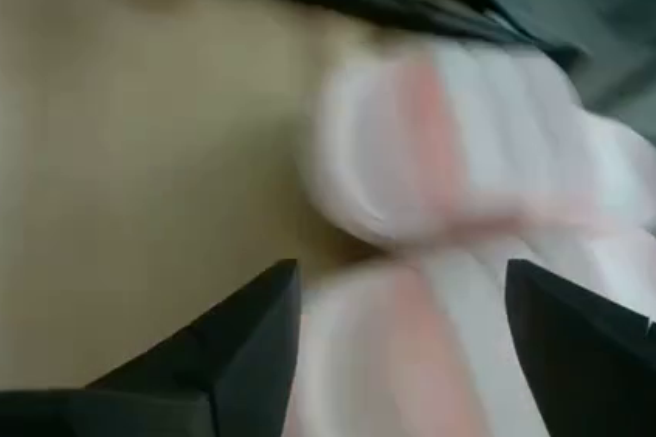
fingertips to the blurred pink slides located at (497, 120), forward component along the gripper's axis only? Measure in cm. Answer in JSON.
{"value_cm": 11.4}
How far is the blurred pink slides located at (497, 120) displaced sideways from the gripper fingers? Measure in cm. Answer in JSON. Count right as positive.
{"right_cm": 4.4}
